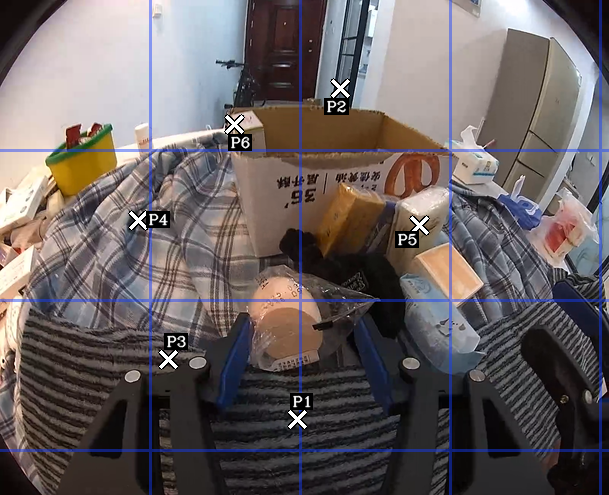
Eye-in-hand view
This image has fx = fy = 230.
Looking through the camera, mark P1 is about 0.092 m away.
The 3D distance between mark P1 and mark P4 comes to 0.234 m.
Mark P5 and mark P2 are 2.895 m apart.
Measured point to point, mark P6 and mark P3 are 0.191 m apart.
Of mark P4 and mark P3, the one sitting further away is mark P4.
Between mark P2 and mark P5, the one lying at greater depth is mark P2.
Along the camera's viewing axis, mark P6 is 0.180 m out.
